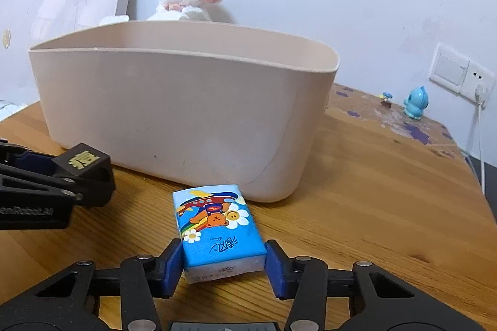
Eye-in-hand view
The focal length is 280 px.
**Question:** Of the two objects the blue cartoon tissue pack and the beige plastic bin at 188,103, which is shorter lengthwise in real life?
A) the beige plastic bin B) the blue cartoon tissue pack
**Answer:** B) the blue cartoon tissue pack

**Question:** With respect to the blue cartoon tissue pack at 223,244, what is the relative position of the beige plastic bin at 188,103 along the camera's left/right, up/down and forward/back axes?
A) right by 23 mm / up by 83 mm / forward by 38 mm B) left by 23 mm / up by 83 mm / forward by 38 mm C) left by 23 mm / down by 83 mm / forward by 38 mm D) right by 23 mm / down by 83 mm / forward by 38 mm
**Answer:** B) left by 23 mm / up by 83 mm / forward by 38 mm

